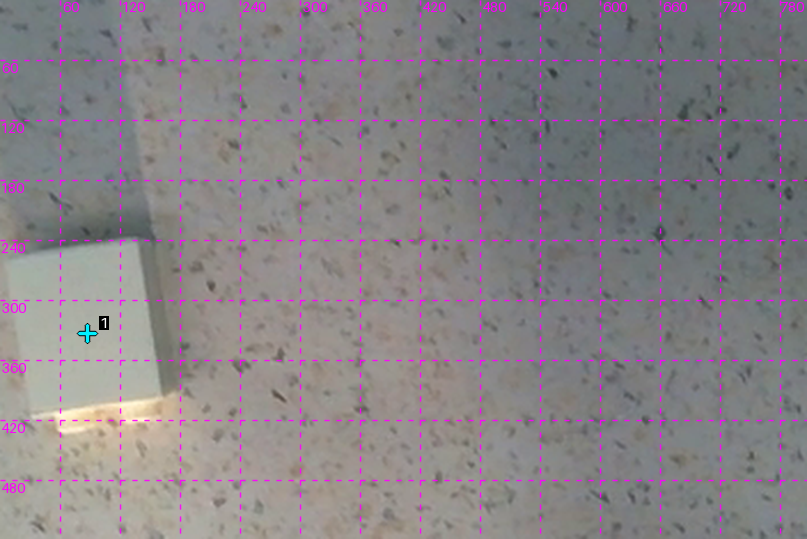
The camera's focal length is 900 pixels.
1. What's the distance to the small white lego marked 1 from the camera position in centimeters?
20.8 centimeters.
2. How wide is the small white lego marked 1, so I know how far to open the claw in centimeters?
3.4 centimeters.
